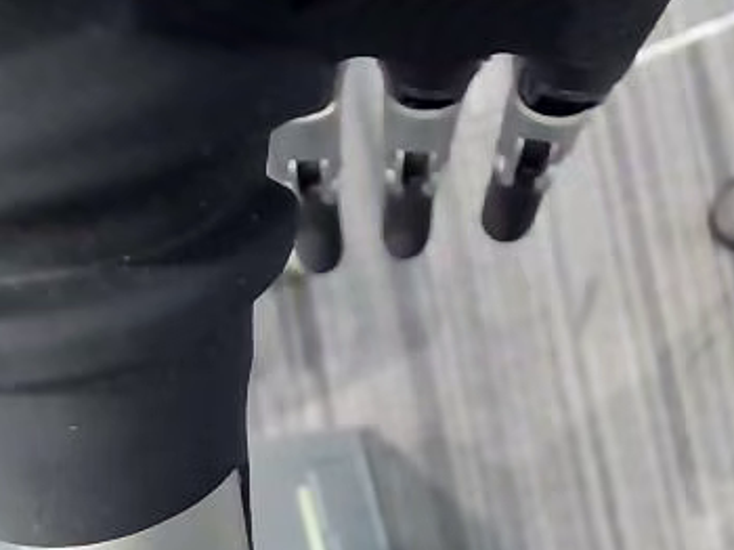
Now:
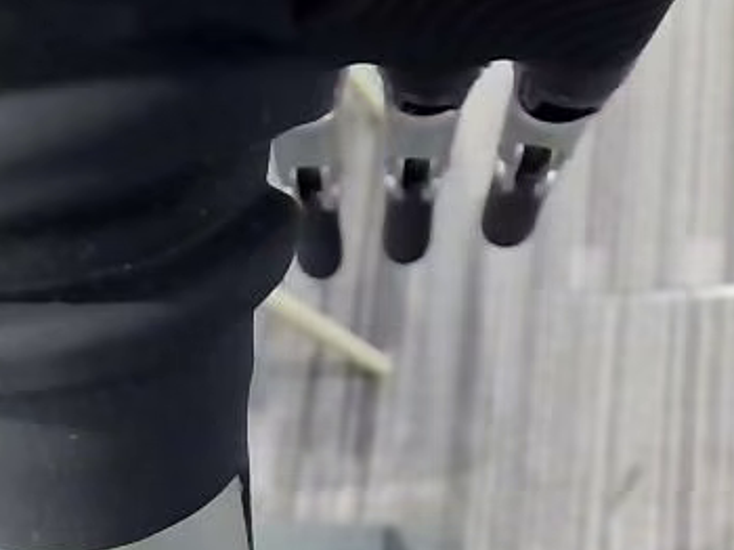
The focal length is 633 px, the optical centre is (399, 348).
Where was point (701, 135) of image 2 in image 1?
out of view
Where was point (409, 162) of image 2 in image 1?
on the gripper
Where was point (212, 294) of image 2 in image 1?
on the gripper
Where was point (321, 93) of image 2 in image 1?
on the gripper
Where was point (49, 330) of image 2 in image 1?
on the gripper
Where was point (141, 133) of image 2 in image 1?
on the gripper
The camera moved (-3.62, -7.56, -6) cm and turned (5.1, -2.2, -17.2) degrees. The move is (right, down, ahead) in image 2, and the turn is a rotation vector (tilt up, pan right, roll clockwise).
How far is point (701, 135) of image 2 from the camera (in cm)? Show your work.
Match in image 1: out of view, so can't triangulate
Depth by eye ~ 70.8 cm
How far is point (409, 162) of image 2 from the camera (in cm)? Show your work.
Match in image 1: it moves with the camera, so can't triangulate
Depth by eye ~ 15.0 cm
